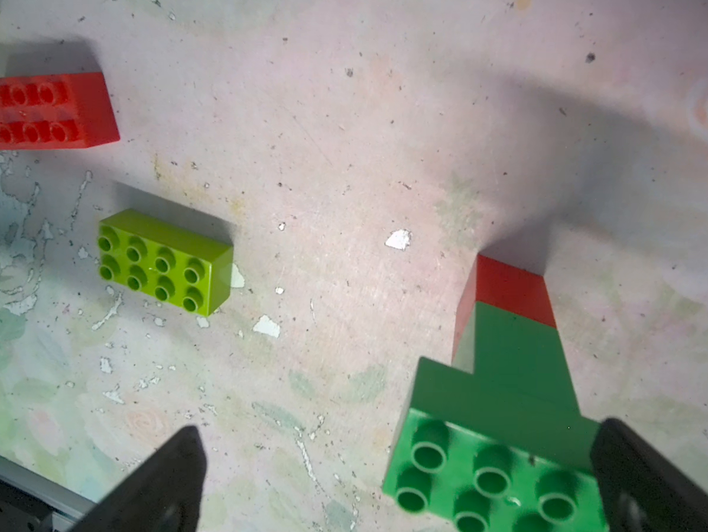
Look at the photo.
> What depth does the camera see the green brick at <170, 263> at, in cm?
20.1
